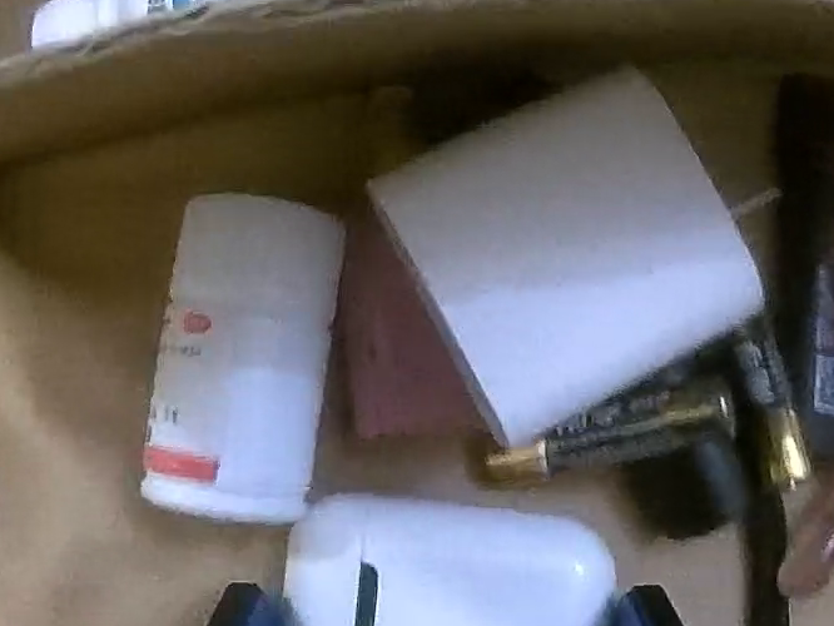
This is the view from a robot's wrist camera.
**If the right half of the photo were blacked out, could you still see the small white pill bottle at column 241, row 373?
[1] no
[2] yes**
2

**Seen through the front of a slide of this image, which side holds the small white pill bottle at column 241, row 373, right or left?
[1] right
[2] left**
2

